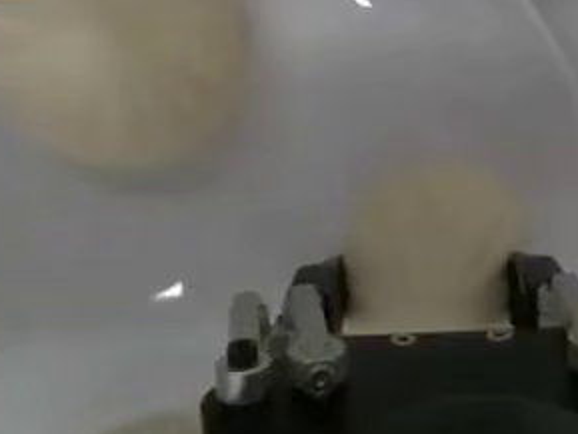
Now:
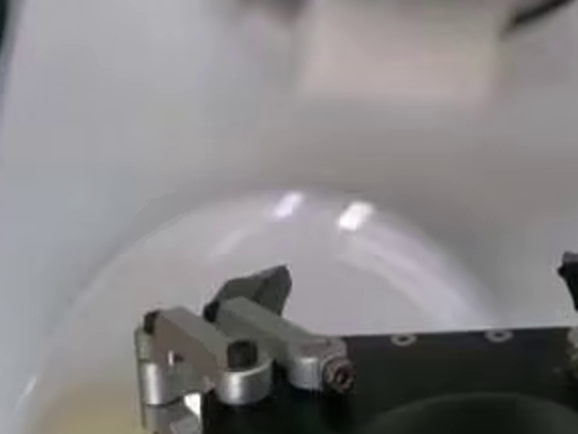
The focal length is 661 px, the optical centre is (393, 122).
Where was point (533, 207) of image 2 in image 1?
out of view
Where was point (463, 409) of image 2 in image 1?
on the gripper
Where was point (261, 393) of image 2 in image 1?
on the gripper
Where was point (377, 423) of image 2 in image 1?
on the gripper
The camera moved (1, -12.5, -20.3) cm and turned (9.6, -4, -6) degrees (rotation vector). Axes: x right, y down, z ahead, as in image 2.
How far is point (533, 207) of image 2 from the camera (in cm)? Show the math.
Match in image 1: out of view, so can't triangulate
Estimated depth ≈ 48.8 cm
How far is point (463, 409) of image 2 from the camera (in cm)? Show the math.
Match in image 1: it moves with the camera, so can't triangulate
Estimated depth ≈ 13.8 cm
